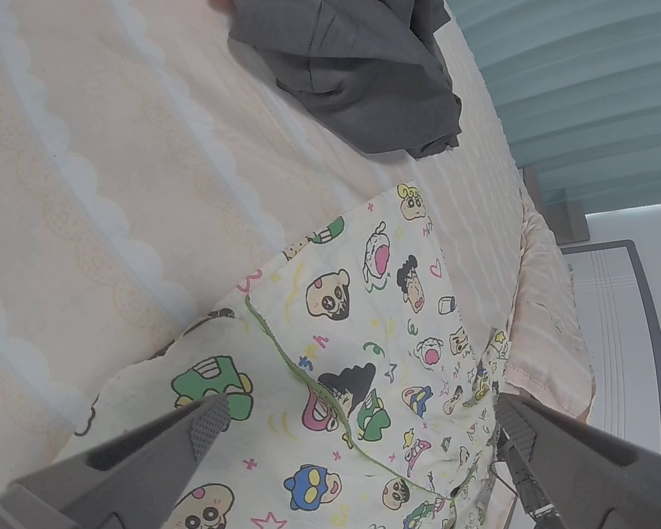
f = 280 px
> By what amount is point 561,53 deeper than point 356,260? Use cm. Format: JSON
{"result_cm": 53}
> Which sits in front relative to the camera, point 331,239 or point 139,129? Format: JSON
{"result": "point 139,129"}
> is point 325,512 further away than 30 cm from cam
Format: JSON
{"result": false}
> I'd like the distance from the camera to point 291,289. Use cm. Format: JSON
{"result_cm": 19}
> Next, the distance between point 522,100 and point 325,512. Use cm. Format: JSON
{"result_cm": 157}
